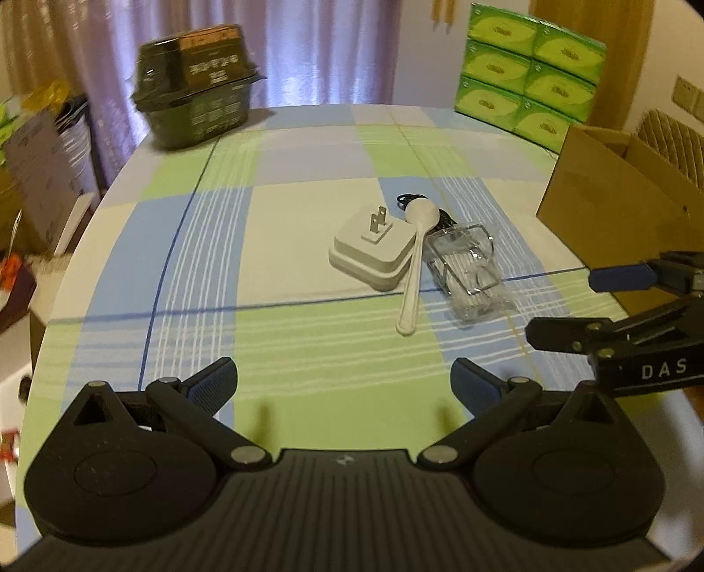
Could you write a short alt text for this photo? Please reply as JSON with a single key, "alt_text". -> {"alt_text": "A robot gripper reaches over a checked tablecloth where a few small items sit together, with boxes around the edges of the table."}
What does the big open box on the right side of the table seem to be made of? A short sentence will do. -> It seems to be made of brown cardboard.
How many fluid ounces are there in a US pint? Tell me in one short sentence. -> There are 16 US fluid ounces in a US pint.
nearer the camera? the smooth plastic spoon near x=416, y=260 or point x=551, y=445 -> point x=551, y=445
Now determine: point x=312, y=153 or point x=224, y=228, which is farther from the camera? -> point x=312, y=153
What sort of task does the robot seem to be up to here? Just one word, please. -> Grasping
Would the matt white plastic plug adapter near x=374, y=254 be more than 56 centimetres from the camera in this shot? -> no
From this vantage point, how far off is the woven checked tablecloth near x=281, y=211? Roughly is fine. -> 33 centimetres
